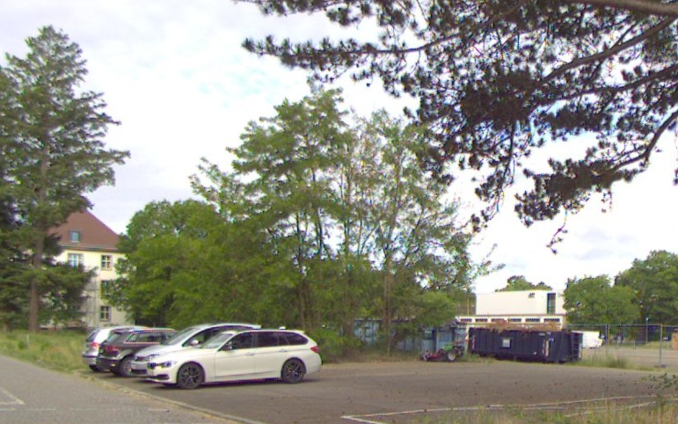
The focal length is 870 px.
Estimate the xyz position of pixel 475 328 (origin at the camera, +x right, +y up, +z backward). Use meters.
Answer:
(7.45, -6.04, -46.33)

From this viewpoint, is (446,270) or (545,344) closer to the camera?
(446,270)

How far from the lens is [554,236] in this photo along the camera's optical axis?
19.3m

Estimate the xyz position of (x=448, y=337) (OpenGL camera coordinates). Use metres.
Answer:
(4.79, -5.20, -37.00)

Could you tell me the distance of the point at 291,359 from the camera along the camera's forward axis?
2313 centimetres

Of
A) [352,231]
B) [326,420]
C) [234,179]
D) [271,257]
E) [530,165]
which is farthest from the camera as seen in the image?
[352,231]

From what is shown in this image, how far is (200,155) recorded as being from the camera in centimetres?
3476

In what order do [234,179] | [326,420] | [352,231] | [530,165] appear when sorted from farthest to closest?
[352,231], [234,179], [530,165], [326,420]

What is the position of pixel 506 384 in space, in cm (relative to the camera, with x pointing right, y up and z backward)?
(391, -384, -1969)

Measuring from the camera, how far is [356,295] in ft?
106

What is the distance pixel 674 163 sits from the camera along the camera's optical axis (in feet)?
65.0

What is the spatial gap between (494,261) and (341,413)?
67.2ft

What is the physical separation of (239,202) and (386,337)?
28.8 feet

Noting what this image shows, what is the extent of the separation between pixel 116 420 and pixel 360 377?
32.7 ft

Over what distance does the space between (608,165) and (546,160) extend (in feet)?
6.59

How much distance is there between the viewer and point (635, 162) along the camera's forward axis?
18197 millimetres

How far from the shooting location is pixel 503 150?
1835 centimetres

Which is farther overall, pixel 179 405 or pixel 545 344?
pixel 545 344

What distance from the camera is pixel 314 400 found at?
16715mm

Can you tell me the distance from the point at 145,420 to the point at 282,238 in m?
17.9

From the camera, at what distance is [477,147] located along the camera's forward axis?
18371mm

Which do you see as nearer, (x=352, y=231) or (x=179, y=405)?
(x=179, y=405)

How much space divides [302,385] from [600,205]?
7.92 m
